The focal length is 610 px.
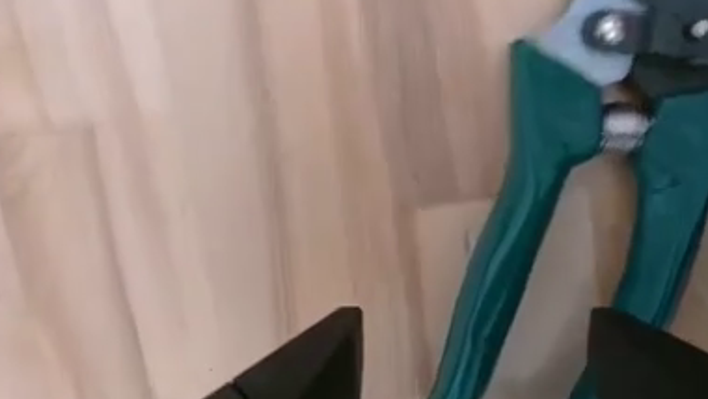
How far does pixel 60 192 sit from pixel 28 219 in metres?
0.01

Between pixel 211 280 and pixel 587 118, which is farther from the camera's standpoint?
pixel 211 280

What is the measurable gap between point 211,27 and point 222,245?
0.05m

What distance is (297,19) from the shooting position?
0.14m

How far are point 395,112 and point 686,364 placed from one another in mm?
84

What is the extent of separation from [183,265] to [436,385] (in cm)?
6.7

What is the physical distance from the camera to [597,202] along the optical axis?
13.5cm

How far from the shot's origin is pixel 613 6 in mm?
121

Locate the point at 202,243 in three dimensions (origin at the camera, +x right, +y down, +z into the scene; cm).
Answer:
(-3.5, 1.1, 14.8)

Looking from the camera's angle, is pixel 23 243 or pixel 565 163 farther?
pixel 23 243

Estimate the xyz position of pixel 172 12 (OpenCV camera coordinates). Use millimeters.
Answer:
(-39, -41, 141)

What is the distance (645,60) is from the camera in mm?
121

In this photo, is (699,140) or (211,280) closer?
(699,140)

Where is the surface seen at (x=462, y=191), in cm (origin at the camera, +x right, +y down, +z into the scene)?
(2.6, -0.2, 13.9)

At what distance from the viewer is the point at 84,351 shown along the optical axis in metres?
0.16

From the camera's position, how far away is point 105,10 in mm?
143

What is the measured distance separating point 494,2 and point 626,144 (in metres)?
0.04

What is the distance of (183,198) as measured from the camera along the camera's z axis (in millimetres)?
147

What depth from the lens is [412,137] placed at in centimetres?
13.9

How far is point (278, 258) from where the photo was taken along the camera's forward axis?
0.15 m

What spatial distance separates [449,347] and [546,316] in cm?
2.5
